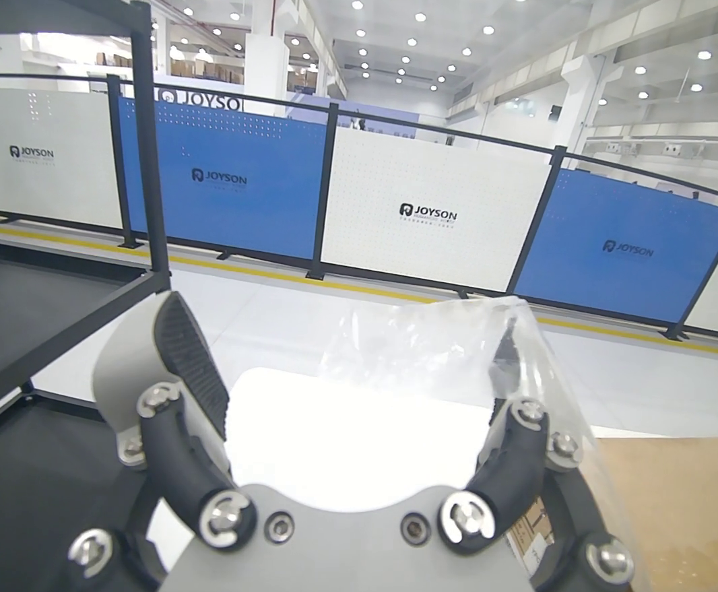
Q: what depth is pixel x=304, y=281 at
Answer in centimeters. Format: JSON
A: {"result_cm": 240}
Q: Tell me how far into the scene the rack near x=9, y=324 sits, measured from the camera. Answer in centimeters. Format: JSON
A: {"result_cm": 31}
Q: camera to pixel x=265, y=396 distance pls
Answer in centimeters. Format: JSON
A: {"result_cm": 44}
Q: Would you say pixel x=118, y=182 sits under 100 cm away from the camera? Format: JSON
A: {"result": false}
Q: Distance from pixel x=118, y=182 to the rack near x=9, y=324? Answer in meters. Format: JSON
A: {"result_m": 2.52}
